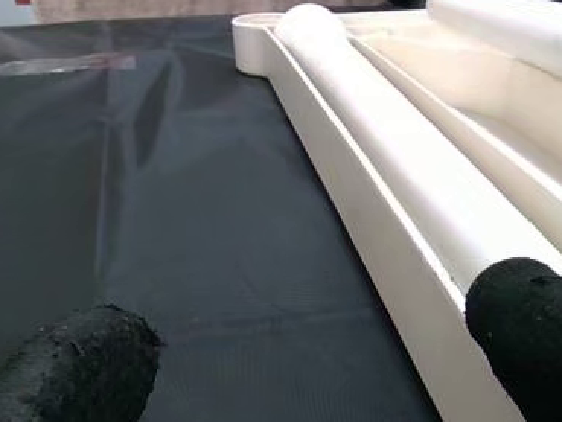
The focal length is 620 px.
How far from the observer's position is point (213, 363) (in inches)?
6.76

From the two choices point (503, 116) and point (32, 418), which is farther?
point (503, 116)

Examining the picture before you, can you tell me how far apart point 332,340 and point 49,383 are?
118 mm

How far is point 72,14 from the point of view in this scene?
99.2 centimetres

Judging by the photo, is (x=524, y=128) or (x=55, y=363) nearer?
(x=55, y=363)

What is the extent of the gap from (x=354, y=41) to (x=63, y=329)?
12.75 inches

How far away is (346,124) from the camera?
27.2cm

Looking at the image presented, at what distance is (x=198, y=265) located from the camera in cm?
21.8

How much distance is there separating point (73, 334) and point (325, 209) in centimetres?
17.8

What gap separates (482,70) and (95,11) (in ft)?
2.569

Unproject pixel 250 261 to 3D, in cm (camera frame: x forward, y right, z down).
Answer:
(22.0, -1.1, 1.8)

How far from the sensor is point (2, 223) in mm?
249

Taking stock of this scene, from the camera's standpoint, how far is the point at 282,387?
0.533 feet

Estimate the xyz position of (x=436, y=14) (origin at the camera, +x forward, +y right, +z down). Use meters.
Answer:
(0.374, 0.091, -0.115)

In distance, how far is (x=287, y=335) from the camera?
0.182m

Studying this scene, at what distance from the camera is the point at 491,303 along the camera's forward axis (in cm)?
9.6

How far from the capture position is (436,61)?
1.236 ft

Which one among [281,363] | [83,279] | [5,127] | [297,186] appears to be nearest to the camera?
[281,363]

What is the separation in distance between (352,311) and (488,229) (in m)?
0.051

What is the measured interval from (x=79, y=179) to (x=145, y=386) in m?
0.204

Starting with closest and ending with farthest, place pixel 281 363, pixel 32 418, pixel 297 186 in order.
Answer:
pixel 32 418, pixel 281 363, pixel 297 186

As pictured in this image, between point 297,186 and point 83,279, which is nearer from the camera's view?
point 83,279

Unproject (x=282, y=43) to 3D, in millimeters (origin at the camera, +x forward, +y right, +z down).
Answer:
(397, 1, -103)
